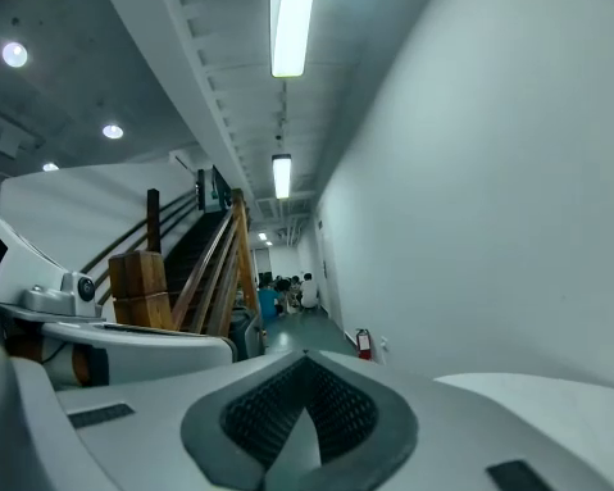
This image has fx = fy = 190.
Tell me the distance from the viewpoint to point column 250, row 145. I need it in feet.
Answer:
7.0 feet
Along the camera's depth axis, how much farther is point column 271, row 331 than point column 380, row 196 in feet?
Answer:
7.4 feet
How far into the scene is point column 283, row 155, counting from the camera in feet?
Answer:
6.5 feet
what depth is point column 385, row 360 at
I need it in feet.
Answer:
4.9 feet
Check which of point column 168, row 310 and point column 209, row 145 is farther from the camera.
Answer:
point column 209, row 145
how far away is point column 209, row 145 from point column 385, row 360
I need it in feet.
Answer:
8.4 feet
